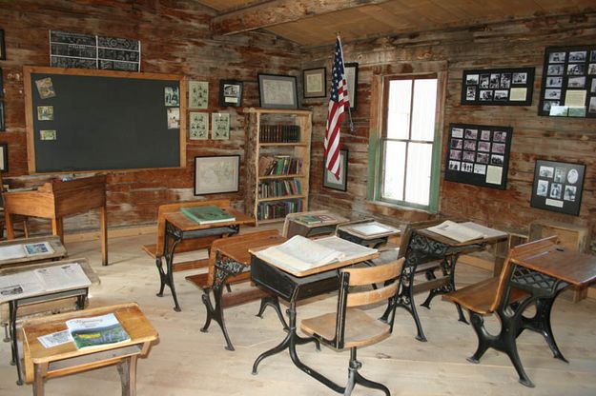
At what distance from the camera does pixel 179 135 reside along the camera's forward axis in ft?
21.7

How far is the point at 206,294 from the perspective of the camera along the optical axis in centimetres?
358

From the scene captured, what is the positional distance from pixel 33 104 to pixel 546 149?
5.40m

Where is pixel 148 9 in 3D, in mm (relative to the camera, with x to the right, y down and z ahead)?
(-1823, -2305, 6160)

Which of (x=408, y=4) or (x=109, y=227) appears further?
(x=109, y=227)

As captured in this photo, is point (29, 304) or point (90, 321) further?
point (29, 304)

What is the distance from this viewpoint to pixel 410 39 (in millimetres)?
5863

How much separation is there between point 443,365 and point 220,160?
4480mm

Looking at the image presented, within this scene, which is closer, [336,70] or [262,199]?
[336,70]

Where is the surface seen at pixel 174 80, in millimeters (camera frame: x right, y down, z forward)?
(-1578, -1499, 6438)

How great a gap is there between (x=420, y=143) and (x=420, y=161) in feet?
0.71

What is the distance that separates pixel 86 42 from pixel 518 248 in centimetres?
511

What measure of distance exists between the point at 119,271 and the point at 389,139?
11.6 ft

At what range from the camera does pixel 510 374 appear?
323 cm

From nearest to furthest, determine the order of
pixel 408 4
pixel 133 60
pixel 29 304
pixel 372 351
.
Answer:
pixel 29 304, pixel 372 351, pixel 408 4, pixel 133 60

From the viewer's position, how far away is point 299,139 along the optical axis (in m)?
7.29

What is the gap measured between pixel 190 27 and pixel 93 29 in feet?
3.92

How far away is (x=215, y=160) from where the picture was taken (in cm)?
695

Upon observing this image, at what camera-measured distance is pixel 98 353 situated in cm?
232

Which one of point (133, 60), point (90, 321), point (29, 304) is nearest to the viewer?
point (90, 321)

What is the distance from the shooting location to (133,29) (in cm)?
609

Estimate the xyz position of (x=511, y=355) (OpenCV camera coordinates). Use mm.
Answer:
(1352, 999, 3201)

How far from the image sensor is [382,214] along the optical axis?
253 inches
